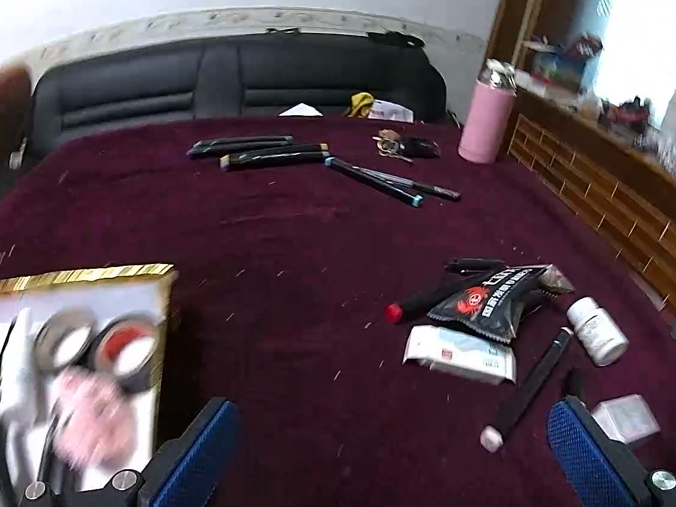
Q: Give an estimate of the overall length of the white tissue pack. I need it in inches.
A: 3.4
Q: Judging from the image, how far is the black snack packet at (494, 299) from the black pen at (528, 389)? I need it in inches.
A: 3.1
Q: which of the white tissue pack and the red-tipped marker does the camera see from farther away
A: red-tipped marker
